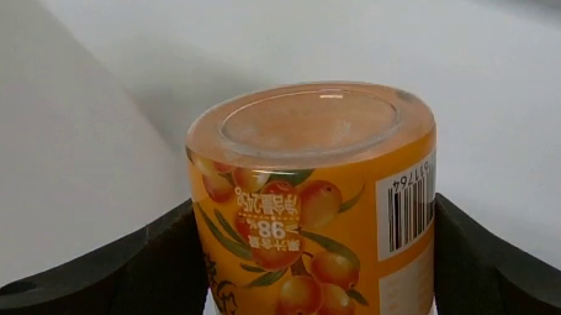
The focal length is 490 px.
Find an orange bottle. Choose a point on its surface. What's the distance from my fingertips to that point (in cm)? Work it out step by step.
Where the fingertips would meet: pixel (322, 202), depth ≈ 14.9 cm
Orange bottle: pixel (312, 174), depth ≈ 9.3 cm
Forward = object depth - fingertip depth = 9.3 - 14.9 = -5.6 cm
Right of the fingertips ≈ 0.0 cm
Down from the fingertips ≈ -1.2 cm
Straight-line distance = √(forward² + right² + down²) = √((-5.6)² + 0.0² + (-1.2)²) = 5.7 cm
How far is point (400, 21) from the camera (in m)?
0.431
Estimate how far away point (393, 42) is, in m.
0.426
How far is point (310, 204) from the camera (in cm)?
9.5
